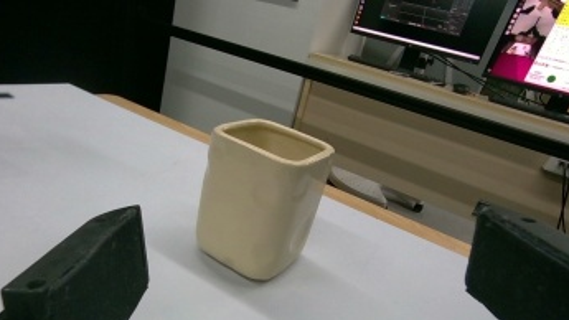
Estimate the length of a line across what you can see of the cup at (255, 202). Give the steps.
True size ≈ 12.8 cm
Opposite edges: (234, 270), (279, 126)
Size in pixels = √((279 − 234)² + (270 − 126)²) = 151 px
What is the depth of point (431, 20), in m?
1.551
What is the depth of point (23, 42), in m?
1.183
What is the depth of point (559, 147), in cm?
90.5
